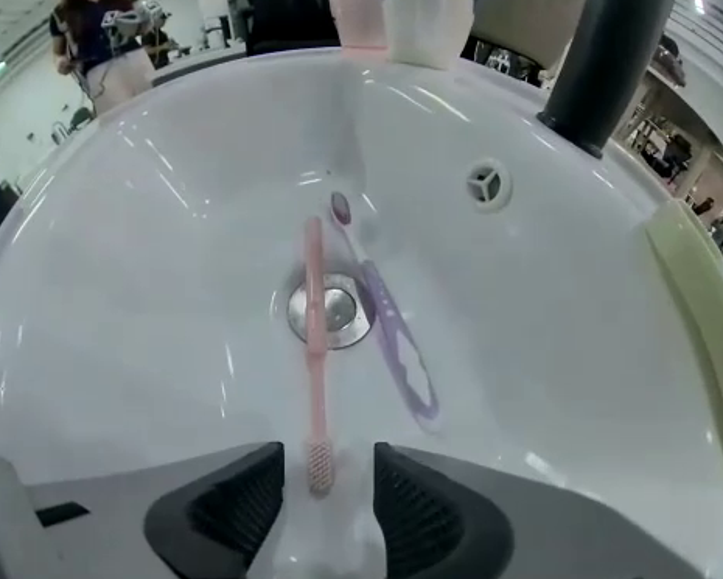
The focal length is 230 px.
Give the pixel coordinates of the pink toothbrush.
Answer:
(316, 363)

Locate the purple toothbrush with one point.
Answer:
(392, 340)

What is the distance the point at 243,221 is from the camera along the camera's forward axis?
0.199m

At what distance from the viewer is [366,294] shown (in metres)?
0.174

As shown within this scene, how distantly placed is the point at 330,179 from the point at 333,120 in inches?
2.26

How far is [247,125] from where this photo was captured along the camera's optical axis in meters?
0.183

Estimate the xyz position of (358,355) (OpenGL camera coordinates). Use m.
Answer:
(-0.002, -0.044, -0.156)

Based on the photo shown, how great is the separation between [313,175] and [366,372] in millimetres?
188

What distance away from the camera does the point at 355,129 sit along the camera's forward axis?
201mm

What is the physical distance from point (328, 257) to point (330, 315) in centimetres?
4.6

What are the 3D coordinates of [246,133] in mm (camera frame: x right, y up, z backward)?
(-98, 146, -186)

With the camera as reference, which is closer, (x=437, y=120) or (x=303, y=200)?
(x=437, y=120)

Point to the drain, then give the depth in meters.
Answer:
[350,316], 0.167 meters

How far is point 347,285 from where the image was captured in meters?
0.172

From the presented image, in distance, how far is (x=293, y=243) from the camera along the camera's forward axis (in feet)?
0.627

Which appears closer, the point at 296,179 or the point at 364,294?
the point at 364,294

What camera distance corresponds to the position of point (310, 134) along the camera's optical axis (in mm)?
209

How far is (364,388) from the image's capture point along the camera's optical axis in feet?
0.475

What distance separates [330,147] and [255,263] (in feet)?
0.439
